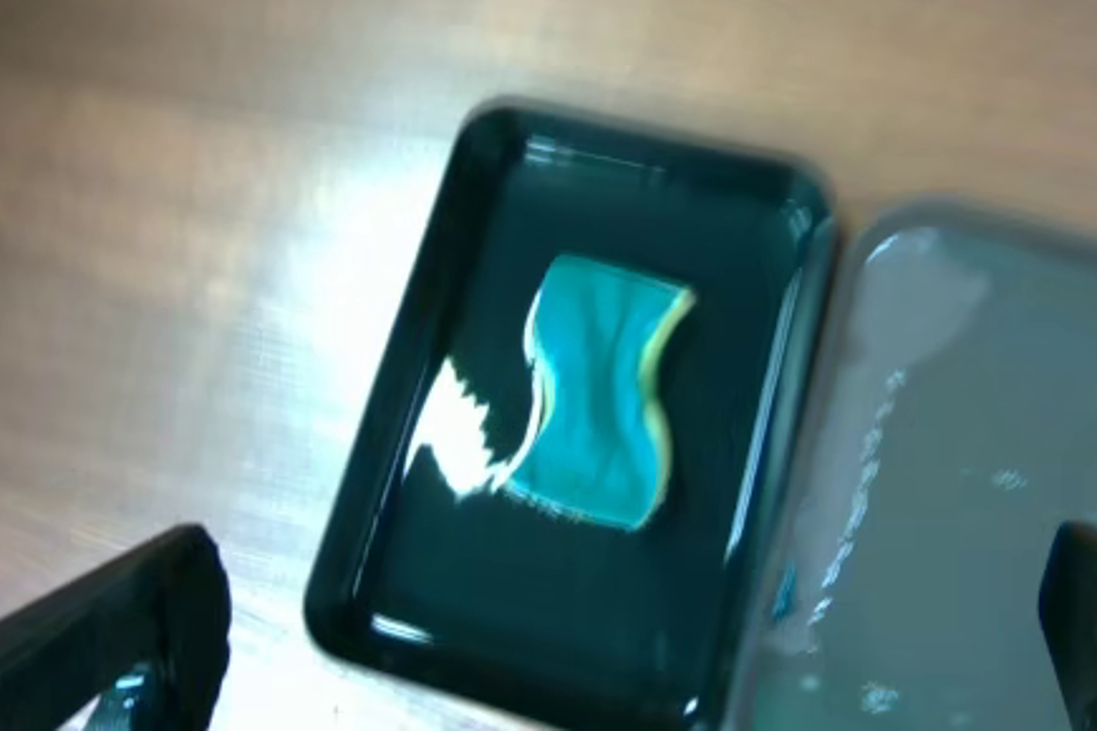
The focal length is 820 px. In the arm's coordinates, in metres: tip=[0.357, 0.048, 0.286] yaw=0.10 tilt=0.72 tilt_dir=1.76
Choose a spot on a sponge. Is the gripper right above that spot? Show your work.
Sponge: pixel (598, 391)
Spot straight below the gripper: (681, 518)
Gap right in the picture ≈ -0.036 m
Gap up in the picture ≈ 0.055 m
Picture right, in the arm's axes = (cos(yaw), sin(yaw)) = (cos(0.10), sin(0.10)) = (0.995, 0.100)
Picture up, in the arm's axes = (-sin(yaw), cos(yaw)) = (-0.100, 0.995)
Move = gap right × picture right + gap up × picture up = -0.036 × (0.995, 0.100) + 0.055 × (-0.100, 0.995) = (-0.041, 0.051) m
Goal = tip + move = (0.357, 0.048) + (-0.041, 0.051) = (0.316, 0.099) m
Length of the move = √((-0.041)² + 0.051²) = 0.065 m
Lined up (within 0.02 m)? 0.065 ≥ 0.02, so no
